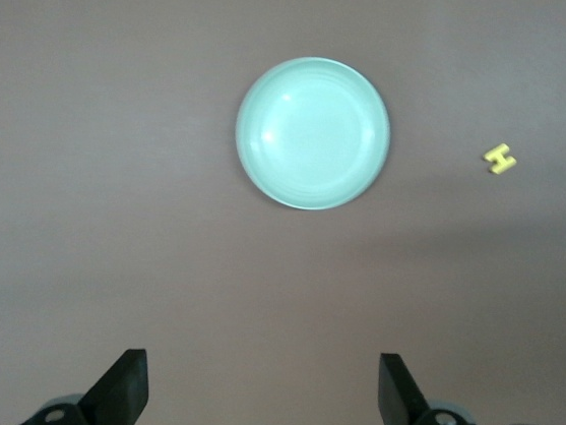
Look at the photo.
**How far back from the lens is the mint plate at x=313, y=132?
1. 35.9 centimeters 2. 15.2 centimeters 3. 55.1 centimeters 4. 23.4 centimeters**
3

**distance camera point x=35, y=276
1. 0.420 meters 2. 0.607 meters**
2

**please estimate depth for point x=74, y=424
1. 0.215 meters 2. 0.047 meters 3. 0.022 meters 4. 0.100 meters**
4

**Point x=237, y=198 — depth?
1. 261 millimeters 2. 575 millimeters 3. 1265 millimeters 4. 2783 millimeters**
2

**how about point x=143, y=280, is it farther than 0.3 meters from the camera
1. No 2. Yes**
2

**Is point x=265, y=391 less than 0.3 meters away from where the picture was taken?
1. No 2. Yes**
1

